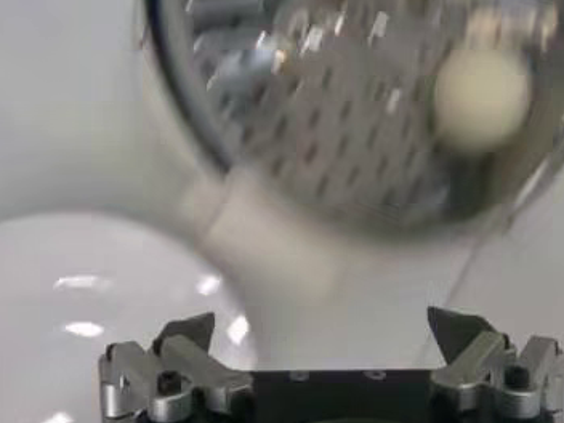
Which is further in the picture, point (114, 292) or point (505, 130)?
point (114, 292)

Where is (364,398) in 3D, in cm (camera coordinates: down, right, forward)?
(5.4, 2.4, 15.5)

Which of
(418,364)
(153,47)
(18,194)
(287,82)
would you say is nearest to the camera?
(153,47)

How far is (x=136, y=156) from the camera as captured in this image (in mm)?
450

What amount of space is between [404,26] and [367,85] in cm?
5.2

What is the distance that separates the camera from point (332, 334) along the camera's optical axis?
0.527 meters

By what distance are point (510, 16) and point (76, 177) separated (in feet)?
1.189

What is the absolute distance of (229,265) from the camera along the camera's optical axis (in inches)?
19.15

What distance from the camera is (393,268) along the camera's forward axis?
0.542m

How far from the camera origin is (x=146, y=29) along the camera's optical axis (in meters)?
0.299

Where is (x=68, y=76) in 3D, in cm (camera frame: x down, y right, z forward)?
(-10.8, -17.0, 42.7)

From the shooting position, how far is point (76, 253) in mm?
422

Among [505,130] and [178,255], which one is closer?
[505,130]

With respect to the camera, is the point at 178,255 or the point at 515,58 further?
the point at 178,255

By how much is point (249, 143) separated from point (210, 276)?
0.511ft

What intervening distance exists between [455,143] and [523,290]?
0.254 meters

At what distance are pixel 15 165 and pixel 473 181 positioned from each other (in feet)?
1.147

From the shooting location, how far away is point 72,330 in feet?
1.424

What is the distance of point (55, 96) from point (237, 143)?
0.197 m

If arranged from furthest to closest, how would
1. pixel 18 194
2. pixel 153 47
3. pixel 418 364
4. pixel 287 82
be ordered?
pixel 418 364 → pixel 18 194 → pixel 287 82 → pixel 153 47

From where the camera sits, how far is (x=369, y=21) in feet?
1.169

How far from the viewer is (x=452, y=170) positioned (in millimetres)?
394

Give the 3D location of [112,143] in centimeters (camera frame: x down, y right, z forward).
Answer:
(-5.6, -13.9, 44.2)
